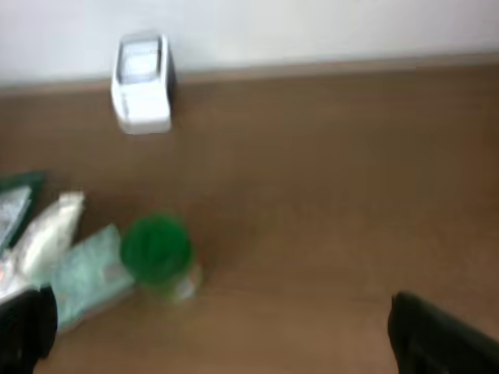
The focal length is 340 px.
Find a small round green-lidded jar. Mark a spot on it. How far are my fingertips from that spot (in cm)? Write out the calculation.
Where the fingertips would meet: at (212, 309), depth ≈ 9.5 cm
Small round green-lidded jar: at (159, 261), depth ≈ 30.6 cm
Forward = object depth - fingertip depth = 30.6 - 9.5 = 21.1 cm
Right of the fingertips ≈ -4.8 cm
Down from the fingertips ≈ 3.4 cm
Distance = sqrt(forward^2 + right^2 + down^2) = sqrt(21.1^2 + (-4.8)^2 + 3.4^2) = 21.9 cm
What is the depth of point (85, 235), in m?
0.444
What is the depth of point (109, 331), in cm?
36.0
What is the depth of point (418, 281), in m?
0.337
